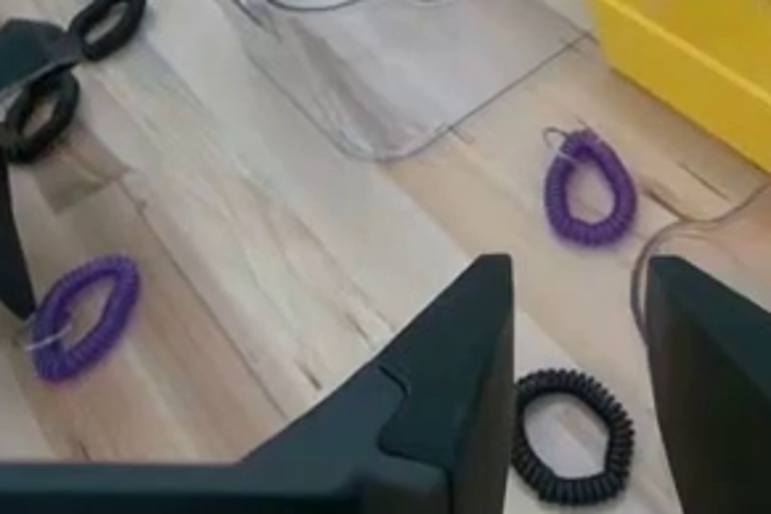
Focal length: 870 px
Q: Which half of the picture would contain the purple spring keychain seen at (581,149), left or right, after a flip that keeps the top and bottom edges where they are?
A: left
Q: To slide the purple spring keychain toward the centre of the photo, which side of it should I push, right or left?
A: right
